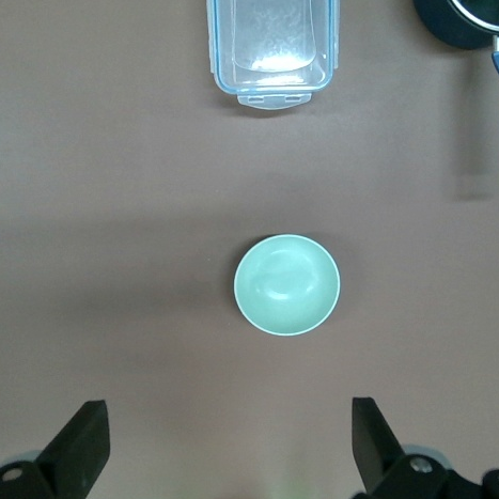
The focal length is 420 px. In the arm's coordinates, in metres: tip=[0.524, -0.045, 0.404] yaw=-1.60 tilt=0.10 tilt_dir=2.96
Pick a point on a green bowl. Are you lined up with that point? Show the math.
Green bowl: pixel (287, 280)
Spot straight below the gripper: (251, 236)
Error right in the image ~ 0.049 m
Error up in the image ~ -0.060 m
Image right, in the arm's axes = (cos(yaw), sin(yaw)) = (cos(-1.60), sin(-1.60)) = (-0.029, -1.000)
Image up, in the arm's axes = (-sin(yaw), cos(yaw)) = (1.000, -0.029)
Move = error right * image right + error up * image up = 0.049 * (-0.029, -1.000) + (-0.060) * (1.000, -0.029) = (-0.061, -0.047) m
New position = tip + move = (0.524, -0.045) + (-0.061, -0.047) = (0.463, -0.092) m
Length of the move = sqrt((-0.061)**2 + (-0.047)**2) = 0.077 m
Lined up (within 0.02 m)? 0.077 >= 0.02, so no
